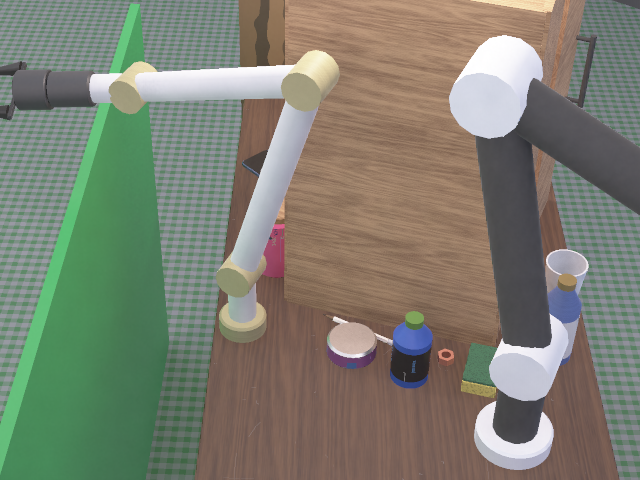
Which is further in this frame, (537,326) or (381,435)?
(381,435)

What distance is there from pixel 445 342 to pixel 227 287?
1.286 ft

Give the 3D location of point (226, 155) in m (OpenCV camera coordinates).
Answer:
(-0.312, -0.282, 3.807)

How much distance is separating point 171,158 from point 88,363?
182.5 cm

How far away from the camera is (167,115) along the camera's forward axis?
13.072ft

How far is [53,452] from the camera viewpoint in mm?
1780

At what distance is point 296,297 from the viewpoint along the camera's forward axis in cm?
202.7

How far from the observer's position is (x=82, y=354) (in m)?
1.977

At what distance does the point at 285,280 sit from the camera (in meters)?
2.014

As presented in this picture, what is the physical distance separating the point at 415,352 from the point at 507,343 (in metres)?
0.222

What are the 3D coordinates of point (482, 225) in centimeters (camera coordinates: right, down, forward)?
(25.7, -2.3, 180.4)

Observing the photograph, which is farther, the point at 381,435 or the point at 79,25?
the point at 79,25

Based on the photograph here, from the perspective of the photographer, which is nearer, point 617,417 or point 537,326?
point 537,326

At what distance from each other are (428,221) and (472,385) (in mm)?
281

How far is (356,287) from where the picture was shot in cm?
196.8

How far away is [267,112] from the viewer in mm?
2514

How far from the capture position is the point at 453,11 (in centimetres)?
159.1
